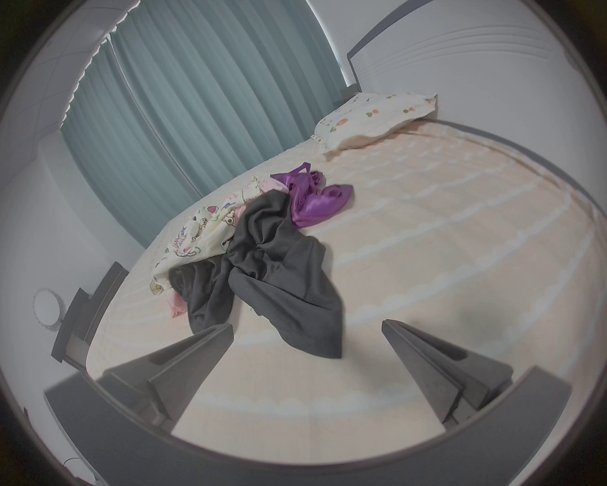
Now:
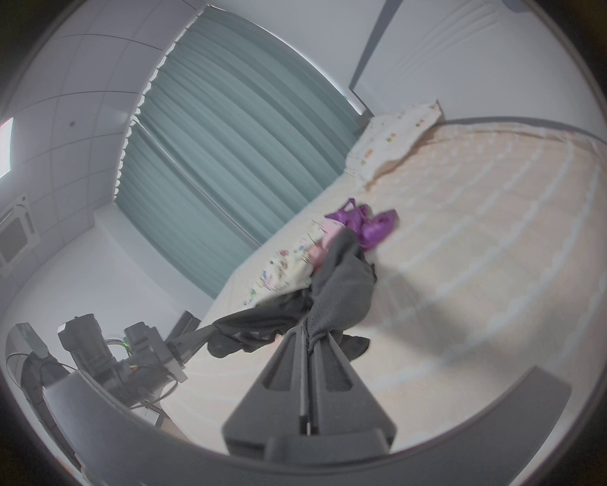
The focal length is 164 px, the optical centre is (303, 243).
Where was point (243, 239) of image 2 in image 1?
[188, 191]
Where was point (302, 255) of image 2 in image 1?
[226, 215]
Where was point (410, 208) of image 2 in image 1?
[371, 190]
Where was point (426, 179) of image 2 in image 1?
[398, 164]
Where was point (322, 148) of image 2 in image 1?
[295, 108]
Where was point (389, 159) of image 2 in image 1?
[363, 135]
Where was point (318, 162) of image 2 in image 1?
[287, 122]
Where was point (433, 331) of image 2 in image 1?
[369, 359]
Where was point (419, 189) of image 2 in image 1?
[388, 172]
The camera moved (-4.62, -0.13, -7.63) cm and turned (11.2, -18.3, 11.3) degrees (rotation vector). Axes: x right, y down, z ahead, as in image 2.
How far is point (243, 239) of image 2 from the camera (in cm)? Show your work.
Same point in image 1: (188, 191)
Lens distortion: too large to triangulate
Depth by eye ≈ 195.2 cm
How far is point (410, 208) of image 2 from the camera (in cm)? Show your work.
Same point in image 1: (371, 190)
Lens distortion: too large to triangulate
Depth by eye ≈ 33.1 cm
